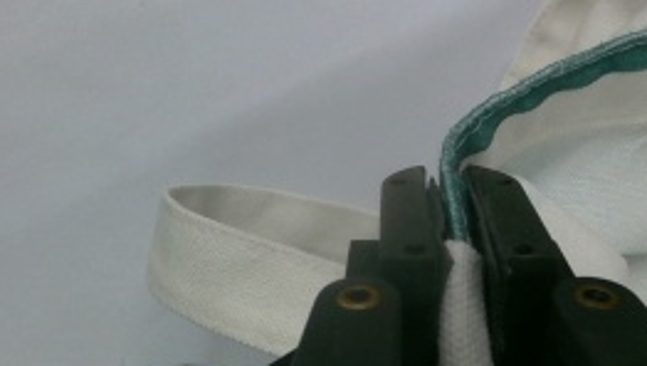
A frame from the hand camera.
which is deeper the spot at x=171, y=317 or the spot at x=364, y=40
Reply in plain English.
The spot at x=364, y=40, I'd say.

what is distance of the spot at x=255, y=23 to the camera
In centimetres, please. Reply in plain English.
That's 23.7cm.

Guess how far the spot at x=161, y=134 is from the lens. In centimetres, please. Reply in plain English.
It's 21.6cm away.

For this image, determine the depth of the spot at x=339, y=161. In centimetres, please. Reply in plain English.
It's roughly 21.1cm from the lens.

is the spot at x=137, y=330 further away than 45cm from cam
no

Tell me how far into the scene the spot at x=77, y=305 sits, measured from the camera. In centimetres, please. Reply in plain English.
Close to 19.1cm.

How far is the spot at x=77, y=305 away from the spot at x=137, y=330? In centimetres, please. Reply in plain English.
Close to 2.2cm.

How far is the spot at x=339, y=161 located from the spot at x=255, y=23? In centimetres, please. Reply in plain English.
7.5cm or so.

